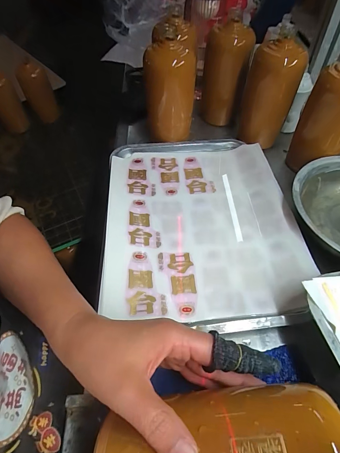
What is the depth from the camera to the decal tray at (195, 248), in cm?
41.1
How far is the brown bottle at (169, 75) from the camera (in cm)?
48.2
